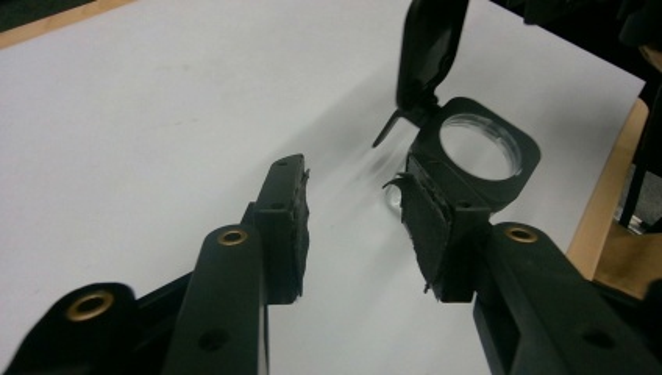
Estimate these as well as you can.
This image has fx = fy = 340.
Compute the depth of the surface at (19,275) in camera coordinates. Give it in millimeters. 215 millimeters
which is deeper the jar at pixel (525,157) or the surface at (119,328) The jar at pixel (525,157)
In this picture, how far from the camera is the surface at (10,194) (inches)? 9.5 inches
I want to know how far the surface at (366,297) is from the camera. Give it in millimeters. 245 millimeters
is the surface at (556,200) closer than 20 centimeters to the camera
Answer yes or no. No
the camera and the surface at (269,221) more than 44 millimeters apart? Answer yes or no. Yes
